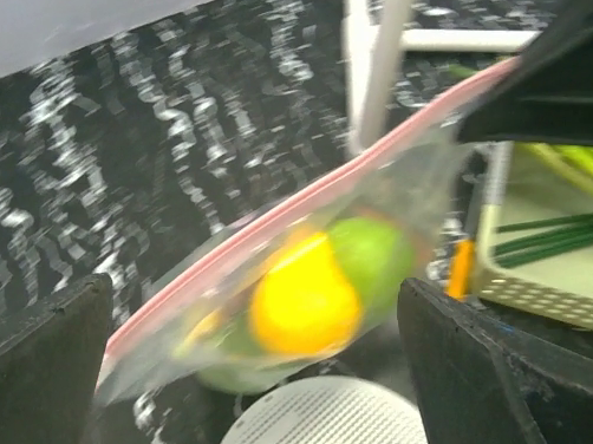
Along the gripper's pointing direction, the pale green tray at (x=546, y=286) lies ahead of the fingertips by 15 cm.
To line up with the pale green tray, the gripper must shift right.
